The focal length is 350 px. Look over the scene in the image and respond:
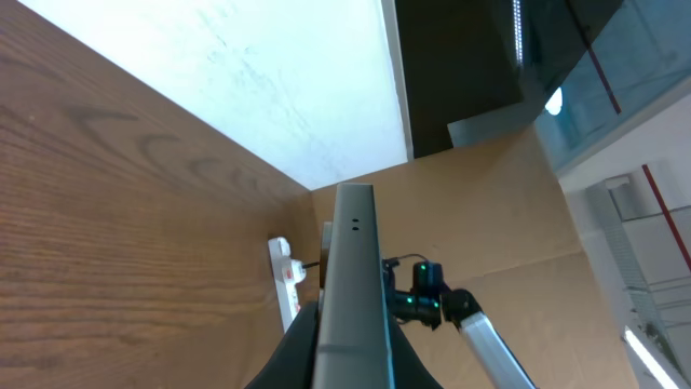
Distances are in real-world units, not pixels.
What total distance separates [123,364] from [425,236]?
898mm

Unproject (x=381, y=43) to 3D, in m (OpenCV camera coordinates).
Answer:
(0.053, -0.243, 0.564)

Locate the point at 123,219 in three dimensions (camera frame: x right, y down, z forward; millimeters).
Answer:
(-260, 29, 403)

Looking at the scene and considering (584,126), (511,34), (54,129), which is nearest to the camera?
(54,129)

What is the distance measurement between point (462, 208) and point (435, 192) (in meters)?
0.096

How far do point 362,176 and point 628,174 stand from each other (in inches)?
104.03

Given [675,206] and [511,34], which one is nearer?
[511,34]

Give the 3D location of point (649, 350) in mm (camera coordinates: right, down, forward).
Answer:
(2174, 1126, 2509)

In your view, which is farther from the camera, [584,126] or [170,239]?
[584,126]

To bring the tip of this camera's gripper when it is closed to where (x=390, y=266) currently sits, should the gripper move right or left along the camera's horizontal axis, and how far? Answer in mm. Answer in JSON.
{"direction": "right", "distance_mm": 94}

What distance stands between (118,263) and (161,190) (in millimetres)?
130

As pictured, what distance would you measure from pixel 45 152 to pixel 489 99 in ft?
3.083

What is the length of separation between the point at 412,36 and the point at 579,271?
80.9 centimetres

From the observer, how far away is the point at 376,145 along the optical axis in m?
0.985

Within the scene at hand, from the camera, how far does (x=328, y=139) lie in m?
0.876

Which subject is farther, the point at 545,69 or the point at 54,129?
the point at 545,69

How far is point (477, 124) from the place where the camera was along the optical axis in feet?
3.514

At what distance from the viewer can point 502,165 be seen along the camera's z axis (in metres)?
1.092

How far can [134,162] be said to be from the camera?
0.445m

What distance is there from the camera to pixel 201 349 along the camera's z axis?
18.65 inches

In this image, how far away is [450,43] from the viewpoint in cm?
68.8

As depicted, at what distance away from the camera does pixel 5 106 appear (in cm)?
30.9

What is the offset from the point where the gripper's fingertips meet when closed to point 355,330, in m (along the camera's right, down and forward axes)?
(0.002, -0.006, -0.024)

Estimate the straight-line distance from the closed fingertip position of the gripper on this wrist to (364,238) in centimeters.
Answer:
2.2

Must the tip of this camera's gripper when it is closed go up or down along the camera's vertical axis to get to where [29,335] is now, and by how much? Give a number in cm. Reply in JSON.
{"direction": "down", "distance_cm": 7.9}

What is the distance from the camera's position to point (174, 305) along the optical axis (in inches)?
17.57

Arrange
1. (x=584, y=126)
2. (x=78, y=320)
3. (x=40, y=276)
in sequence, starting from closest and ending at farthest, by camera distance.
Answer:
(x=40, y=276)
(x=78, y=320)
(x=584, y=126)
